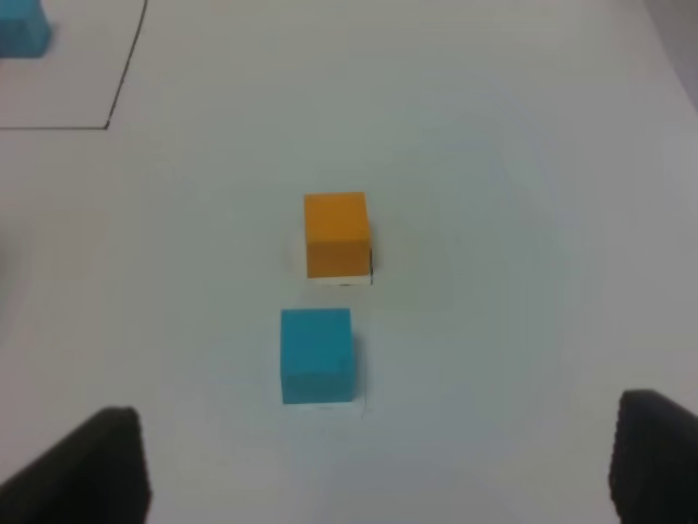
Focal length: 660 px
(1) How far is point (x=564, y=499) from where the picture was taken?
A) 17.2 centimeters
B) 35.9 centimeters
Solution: B
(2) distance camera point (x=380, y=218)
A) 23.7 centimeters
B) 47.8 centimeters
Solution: B
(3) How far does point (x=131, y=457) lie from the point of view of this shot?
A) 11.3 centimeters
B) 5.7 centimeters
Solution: A
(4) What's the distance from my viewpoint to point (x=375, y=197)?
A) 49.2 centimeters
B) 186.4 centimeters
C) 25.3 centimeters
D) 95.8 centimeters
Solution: A
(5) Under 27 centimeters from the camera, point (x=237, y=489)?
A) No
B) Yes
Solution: A
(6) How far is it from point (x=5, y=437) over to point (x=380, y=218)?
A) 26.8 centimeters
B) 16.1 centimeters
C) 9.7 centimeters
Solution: A
